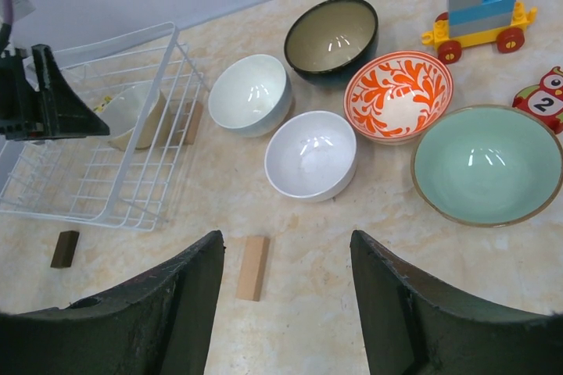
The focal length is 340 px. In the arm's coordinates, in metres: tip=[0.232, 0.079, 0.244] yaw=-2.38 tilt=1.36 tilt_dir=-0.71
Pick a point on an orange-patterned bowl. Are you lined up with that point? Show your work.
Orange-patterned bowl: pixel (398, 94)
Where the gripper would land if it went straight down: (381, 306)
Error right in the picture ≈ 0.052 m
Error up in the picture ≈ 0.238 m
Picture right, in the arm's axes = (cos(yaw), sin(yaw)) = (cos(-2.38), sin(-2.38)) = (-0.724, -0.690)
Picture up, in the arm's axes = (-sin(yaw), cos(yaw)) = (0.690, -0.724)
Move = error right × picture right + error up × picture up = 0.052 × (-0.724, -0.690) + 0.238 × (0.690, -0.724) = (0.127, -0.208) m
Goal = tip + move = (0.232, 0.079) + (0.127, -0.208) = (0.359, -0.129) m
Distance to move = √(0.127² + (-0.208)²) = 0.244 m
Lined up (within 0.02 m)? 0.244 ≥ 0.02, so no
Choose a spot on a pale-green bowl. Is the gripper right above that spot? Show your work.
Pale-green bowl: pixel (486, 163)
Where the gripper would land if it went straight down: (381, 306)
Error right in the picture ≈ 0.123 m
Error up in the picture ≈ 0.126 m
Picture right, in the arm's axes = (cos(yaw), sin(yaw)) = (cos(-2.38), sin(-2.38)) = (-0.724, -0.690)
Picture up, in the arm's axes = (-sin(yaw), cos(yaw)) = (0.690, -0.724)
Move = error right × picture right + error up × picture up = 0.123 × (-0.724, -0.690) + 0.126 × (0.690, -0.724) = (-0.002, -0.176) m
Goal = tip + move = (0.232, 0.079) + (-0.002, -0.176) = (0.230, -0.097) m
Distance to move = √((-0.002)² + (-0.176)²) = 0.176 m
Lined up (within 0.02 m)? 0.176 ≥ 0.02, so no
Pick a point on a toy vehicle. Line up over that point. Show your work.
Toy vehicle: pixel (480, 23)
Where the gripper would land if it went straight down: (381, 306)
Error right in the picture ≈ 0.152 m
Error up in the picture ≈ 0.289 m
Picture right, in the arm's axes = (cos(yaw), sin(yaw)) = (cos(-2.38), sin(-2.38)) = (-0.724, -0.690)
Picture up, in the arm's axes = (-sin(yaw), cos(yaw)) = (0.690, -0.724)
Move = error right × picture right + error up × picture up = 0.152 × (-0.724, -0.690) + 0.289 × (0.690, -0.724) = (0.089, -0.314) m
Goal = tip + move = (0.232, 0.079) + (0.089, -0.314) = (0.321, -0.235) m
Distance to move = √(0.089² + (-0.314)²) = 0.326 m
Lined up already (within 0.02 m)? 0.326 ≥ 0.02, so no
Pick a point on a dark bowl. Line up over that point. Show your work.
Dark bowl: pixel (330, 39)
Where the gripper would land if it went straight down: (381, 306)
Error right in the picture ≈ -0.023 m
Error up in the picture ≈ 0.345 m
Picture right, in the arm's axes = (cos(yaw), sin(yaw)) = (cos(-2.38), sin(-2.38)) = (-0.724, -0.690)
Picture up, in the arm's axes = (-sin(yaw), cos(yaw)) = (0.690, -0.724)
Move = error right × picture right + error up × picture up = -0.023 × (-0.724, -0.690) + 0.345 × (0.690, -0.724) = (0.255, -0.234) m
Goal = tip + move = (0.232, 0.079) + (0.255, -0.234) = (0.487, -0.155) m
Distance to move = √(0.255² + (-0.234)²) = 0.346 m
Lined up already (within 0.02 m)? 0.346 ≥ 0.02, so no
